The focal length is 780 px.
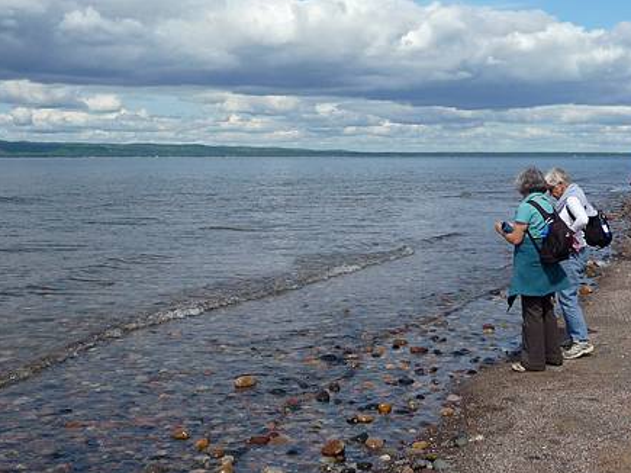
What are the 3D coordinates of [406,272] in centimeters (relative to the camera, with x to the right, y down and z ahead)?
(273, 106, 2328)

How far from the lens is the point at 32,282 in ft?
71.2

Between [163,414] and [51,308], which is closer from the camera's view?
[163,414]

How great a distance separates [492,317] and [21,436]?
392 inches

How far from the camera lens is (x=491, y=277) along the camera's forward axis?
22124 mm

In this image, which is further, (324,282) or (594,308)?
(324,282)

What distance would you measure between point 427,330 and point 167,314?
5.78 m

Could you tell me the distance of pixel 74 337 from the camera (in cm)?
1509

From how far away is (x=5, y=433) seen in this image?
9.79 meters

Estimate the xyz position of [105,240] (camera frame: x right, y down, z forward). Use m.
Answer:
(-8.71, 0.14, 32.37)

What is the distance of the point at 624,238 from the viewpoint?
2956cm

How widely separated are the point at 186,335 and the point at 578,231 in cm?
752

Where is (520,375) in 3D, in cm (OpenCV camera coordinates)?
(303, 205, 1160)

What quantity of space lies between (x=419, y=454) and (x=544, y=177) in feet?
15.8

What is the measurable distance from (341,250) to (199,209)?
76.7 ft

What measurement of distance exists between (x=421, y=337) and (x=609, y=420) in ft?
18.2

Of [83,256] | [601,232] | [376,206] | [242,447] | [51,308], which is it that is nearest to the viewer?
[242,447]

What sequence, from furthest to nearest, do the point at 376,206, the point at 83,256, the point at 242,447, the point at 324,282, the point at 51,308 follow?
the point at 376,206 → the point at 83,256 → the point at 324,282 → the point at 51,308 → the point at 242,447

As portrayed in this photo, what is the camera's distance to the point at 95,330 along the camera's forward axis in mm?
15693

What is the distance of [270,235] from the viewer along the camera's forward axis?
112 ft

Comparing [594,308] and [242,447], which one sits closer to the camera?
[242,447]

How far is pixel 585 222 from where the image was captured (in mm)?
11491

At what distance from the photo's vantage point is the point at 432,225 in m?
39.5
